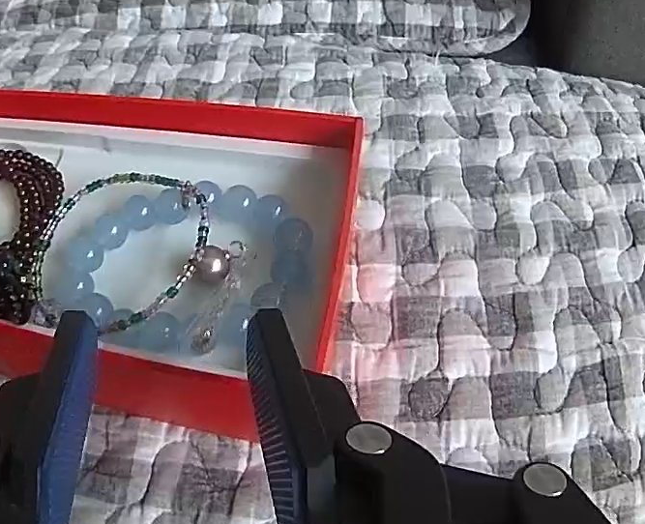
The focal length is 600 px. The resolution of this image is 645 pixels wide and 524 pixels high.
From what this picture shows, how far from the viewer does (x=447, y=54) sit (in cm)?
33.5

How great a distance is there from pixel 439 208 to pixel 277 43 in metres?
0.14

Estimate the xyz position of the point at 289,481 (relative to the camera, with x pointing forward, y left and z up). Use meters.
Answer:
(0.083, 0.003, -0.032)

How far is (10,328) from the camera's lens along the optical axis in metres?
0.15

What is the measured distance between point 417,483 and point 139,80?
264 mm

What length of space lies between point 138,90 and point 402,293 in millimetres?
166

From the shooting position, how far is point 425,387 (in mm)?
201

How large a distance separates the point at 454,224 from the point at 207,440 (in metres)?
0.12

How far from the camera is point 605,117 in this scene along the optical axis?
0.27m

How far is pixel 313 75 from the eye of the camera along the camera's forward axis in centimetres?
29.1

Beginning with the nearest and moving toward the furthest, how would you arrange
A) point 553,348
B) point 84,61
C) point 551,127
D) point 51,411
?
point 51,411 → point 553,348 → point 551,127 → point 84,61

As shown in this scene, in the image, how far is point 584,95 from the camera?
0.933 ft

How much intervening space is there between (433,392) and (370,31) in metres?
0.23

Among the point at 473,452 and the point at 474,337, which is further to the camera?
the point at 474,337

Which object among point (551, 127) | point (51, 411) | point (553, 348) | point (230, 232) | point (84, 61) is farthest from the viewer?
point (84, 61)

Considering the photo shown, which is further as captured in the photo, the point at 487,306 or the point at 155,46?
the point at 155,46

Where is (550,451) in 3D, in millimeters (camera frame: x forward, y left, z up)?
(186, -80, -65)

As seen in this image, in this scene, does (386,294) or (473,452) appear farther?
(386,294)

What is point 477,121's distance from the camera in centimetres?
26.9

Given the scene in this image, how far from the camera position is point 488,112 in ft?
0.89

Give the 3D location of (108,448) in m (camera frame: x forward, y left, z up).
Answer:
(0.186, 0.069, -0.065)

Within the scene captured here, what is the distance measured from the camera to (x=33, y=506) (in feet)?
0.22

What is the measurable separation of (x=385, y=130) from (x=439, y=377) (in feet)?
0.38
